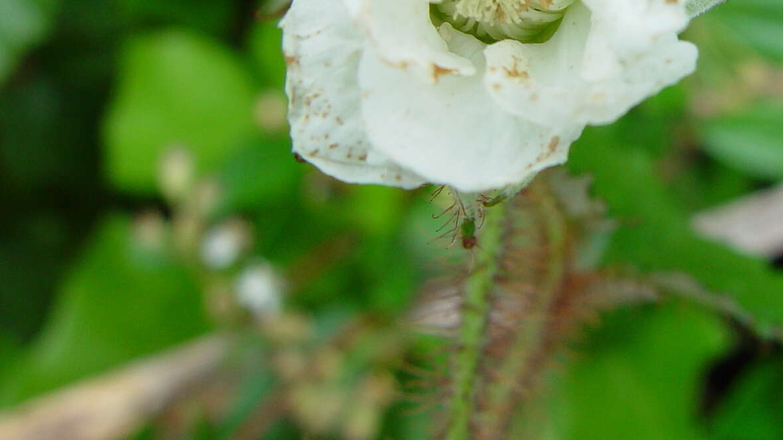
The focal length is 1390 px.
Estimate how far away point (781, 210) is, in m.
0.211
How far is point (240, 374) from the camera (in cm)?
21.4
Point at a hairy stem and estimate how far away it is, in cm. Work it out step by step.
Position in the image: (532, 314)
Edge pixels: (503, 439), (556, 203)
Size in the image = sqrt((556 - 503)^2 + (439 - 203)^2) = 242 px
True size: about 2.4 cm
Distance from the camera = focal length * true size / size in the image = 1390 * 2.4 / 242 = 13.8 cm
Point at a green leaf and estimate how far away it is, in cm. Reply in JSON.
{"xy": [685, 251], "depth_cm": 13.7}
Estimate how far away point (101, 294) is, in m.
0.231
